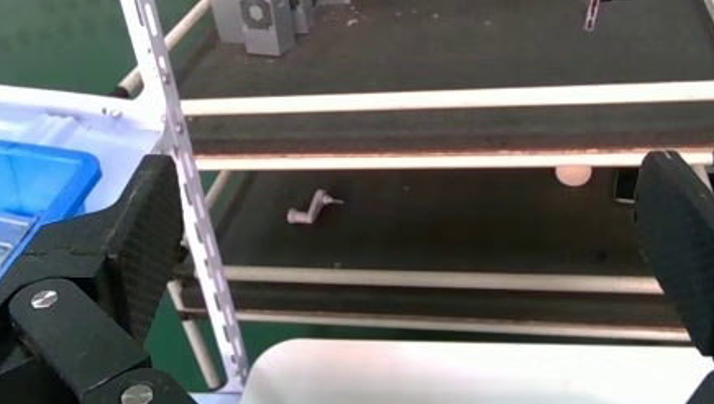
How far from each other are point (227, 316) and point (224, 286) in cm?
3.8

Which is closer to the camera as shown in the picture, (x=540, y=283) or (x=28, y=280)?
(x=28, y=280)

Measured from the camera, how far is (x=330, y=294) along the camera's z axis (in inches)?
55.37

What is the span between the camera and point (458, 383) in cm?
78.8

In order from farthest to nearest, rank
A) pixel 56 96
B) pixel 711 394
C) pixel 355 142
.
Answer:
pixel 355 142
pixel 56 96
pixel 711 394

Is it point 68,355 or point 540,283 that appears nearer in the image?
point 68,355

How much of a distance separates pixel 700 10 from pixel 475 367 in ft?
3.39

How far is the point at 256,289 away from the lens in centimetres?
142.3

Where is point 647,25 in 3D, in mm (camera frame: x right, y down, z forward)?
(584, -355, 1400)

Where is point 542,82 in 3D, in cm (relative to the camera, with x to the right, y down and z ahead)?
(32.6, -21.0, 123.9)

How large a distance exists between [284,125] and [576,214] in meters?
0.69

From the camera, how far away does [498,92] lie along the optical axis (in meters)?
1.17

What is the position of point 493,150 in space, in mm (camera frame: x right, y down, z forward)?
(219, -84, 1144)

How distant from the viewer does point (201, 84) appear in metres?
1.34

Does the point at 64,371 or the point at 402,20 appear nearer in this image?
the point at 64,371

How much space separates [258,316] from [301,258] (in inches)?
5.69

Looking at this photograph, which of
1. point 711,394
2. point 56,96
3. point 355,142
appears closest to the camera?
point 711,394

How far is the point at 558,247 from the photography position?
4.815ft

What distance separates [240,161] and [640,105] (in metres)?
0.68

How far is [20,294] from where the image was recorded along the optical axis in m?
0.11

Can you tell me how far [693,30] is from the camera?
1363mm

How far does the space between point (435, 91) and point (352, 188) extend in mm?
467

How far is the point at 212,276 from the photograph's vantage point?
787 millimetres
